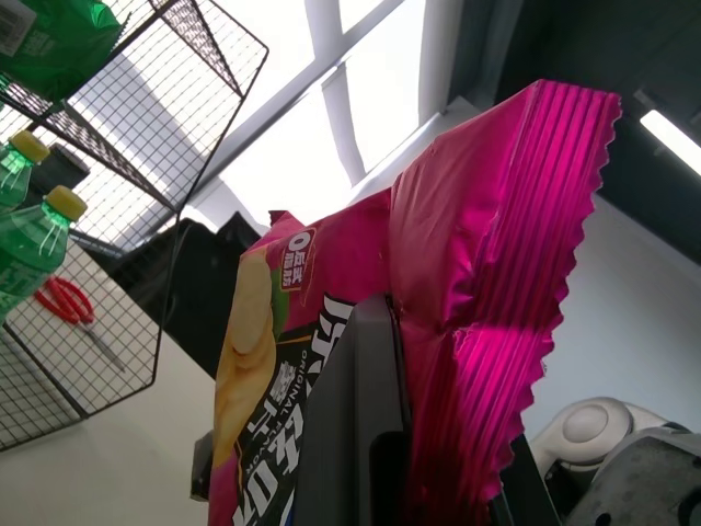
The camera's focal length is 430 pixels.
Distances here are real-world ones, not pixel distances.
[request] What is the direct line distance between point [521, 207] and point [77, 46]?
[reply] Around 22.9 cm, point to point.
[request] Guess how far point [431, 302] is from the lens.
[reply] It's roughly 7.2 cm from the lens.
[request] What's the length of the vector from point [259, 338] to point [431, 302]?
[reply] Estimated: 10.5 cm.
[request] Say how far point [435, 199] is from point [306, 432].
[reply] Roughly 4.7 cm.
